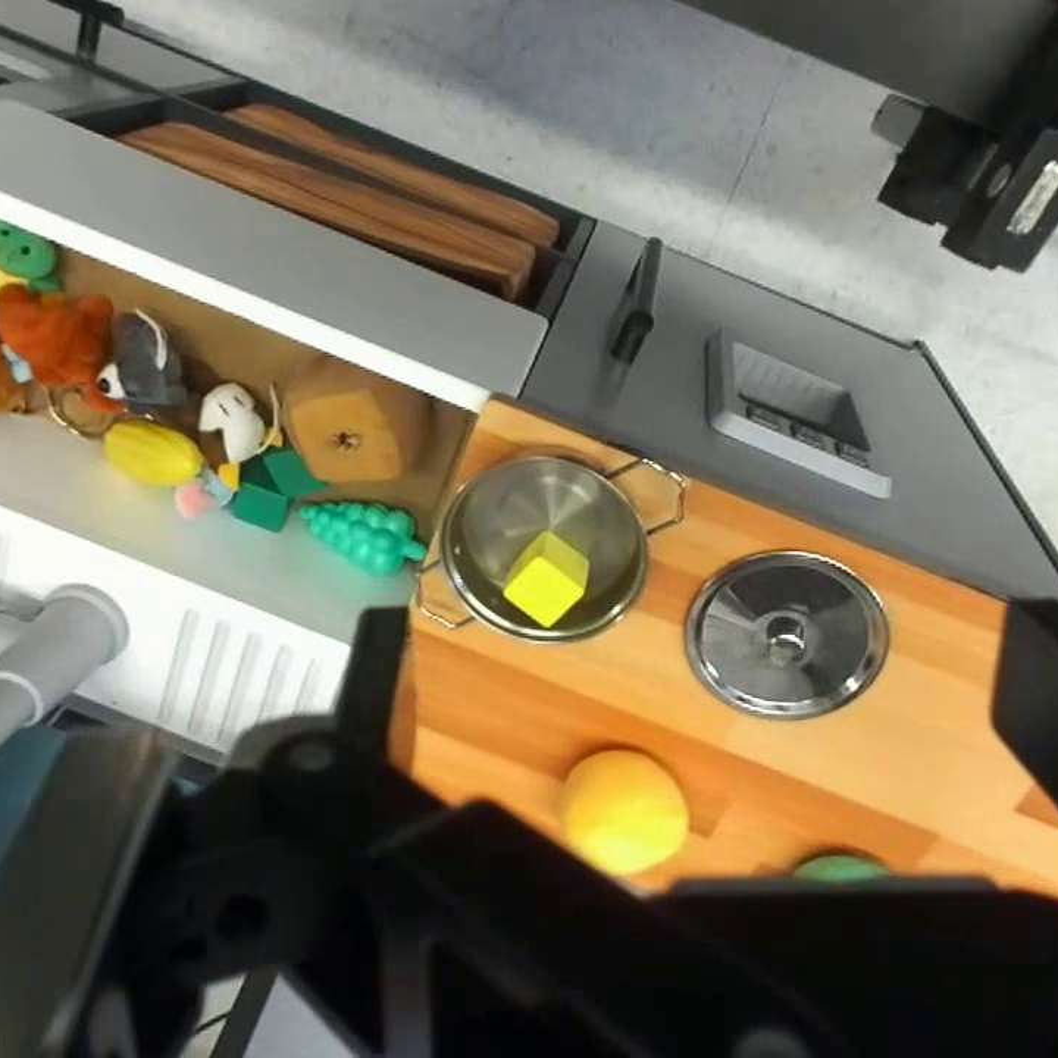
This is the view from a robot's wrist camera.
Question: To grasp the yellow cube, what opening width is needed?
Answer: 3.5 centimetres

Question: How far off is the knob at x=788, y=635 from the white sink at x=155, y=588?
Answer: Somewhere around 33.7 centimetres.

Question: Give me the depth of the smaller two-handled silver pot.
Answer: 52.3 centimetres.

